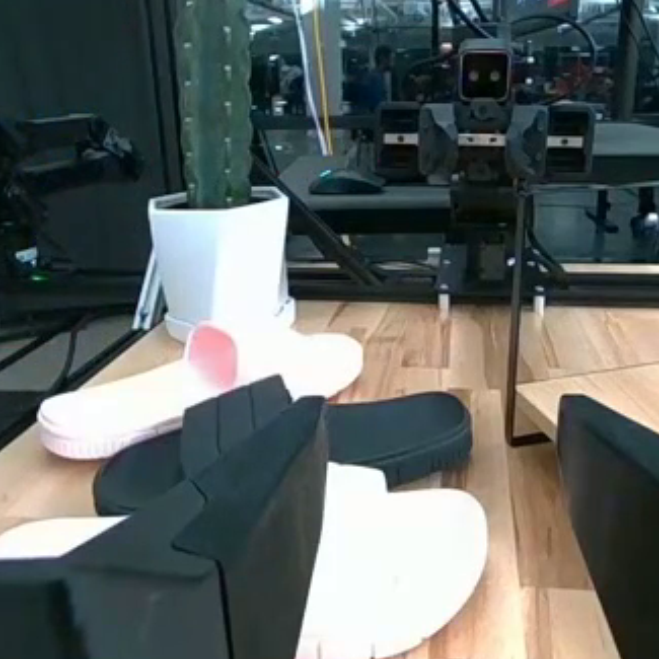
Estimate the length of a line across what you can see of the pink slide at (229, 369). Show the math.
True size ≈ 25.8 cm
Edge pixels: (38, 422), (349, 337)
Size in pixels = sqrt((349 - 38)^2 + (422 - 337)^2) = 322 px
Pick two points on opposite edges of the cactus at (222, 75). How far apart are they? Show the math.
True size ≈ 5.9 cm
Edge pixels: (181, 77), (248, 74)
Size in pixels = sqrt((248 - 181)^2 + (77 - 74)^2) = 67 px
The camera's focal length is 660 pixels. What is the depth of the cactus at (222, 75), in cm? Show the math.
Depth = focal length * true size / size in pixels = 660 * 5.9 / 67 = 58.1 cm
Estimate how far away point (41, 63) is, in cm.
265.7
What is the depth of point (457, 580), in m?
0.310
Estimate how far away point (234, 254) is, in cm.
61.1
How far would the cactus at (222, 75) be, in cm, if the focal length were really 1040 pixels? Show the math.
Depth = focal length * true size / size in pixels = 1040 * 5.9 / 67 = 91.6 cm
